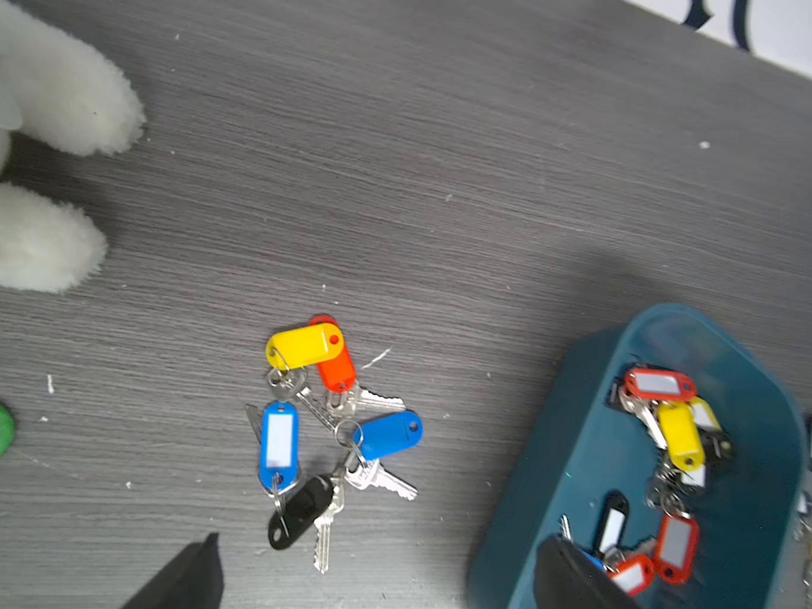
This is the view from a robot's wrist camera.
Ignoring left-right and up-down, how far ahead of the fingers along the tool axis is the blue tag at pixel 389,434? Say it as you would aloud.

one hundred forty-four millimetres

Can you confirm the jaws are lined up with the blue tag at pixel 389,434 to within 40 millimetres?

no

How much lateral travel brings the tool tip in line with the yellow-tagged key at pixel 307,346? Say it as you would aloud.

left by thirty-eight millimetres

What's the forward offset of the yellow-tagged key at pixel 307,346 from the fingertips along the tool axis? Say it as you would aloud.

one hundred fifty-eight millimetres

